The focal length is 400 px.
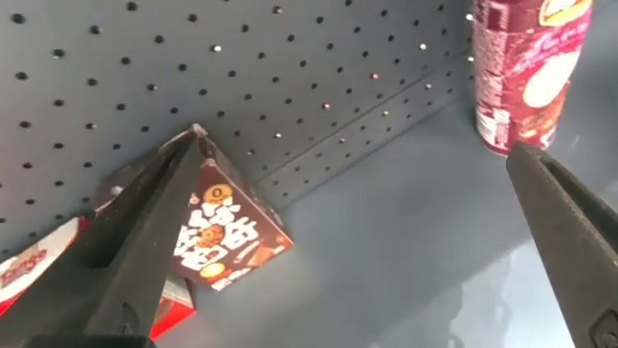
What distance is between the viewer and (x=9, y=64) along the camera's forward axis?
0.230 m

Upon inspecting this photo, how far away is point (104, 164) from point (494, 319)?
31.4 cm

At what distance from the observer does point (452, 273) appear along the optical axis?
12.62 inches

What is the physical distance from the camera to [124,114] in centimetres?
28.1

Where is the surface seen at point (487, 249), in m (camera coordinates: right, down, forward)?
(0.148, 0.063, 0.322)

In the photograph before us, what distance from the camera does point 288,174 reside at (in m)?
0.385

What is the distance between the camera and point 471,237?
332mm

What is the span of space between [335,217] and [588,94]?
275 millimetres

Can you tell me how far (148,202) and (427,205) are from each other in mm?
305

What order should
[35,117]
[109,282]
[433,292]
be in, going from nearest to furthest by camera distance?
1. [109,282]
2. [35,117]
3. [433,292]

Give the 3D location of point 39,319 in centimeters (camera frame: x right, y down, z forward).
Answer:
(-4.6, 2.5, 6.9)

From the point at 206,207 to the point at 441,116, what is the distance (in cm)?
25.7

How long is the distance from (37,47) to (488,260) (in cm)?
34.5

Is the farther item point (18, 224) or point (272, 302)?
point (272, 302)

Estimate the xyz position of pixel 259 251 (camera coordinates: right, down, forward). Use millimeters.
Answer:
(-45, 71, 368)

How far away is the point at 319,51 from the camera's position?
1.015ft

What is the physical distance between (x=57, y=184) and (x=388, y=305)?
0.885 ft

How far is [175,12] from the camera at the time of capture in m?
0.250

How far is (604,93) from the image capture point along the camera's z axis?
37.1 centimetres

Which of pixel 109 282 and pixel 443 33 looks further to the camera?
pixel 443 33

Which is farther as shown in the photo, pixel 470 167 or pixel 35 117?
pixel 470 167

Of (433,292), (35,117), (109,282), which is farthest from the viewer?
(433,292)

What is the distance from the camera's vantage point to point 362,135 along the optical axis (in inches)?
15.36
